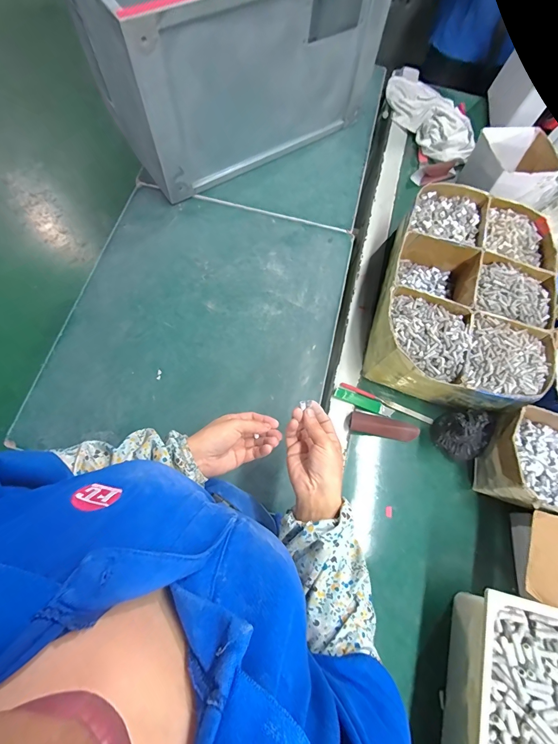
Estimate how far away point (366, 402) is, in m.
0.61
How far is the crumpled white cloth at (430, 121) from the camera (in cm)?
86.0
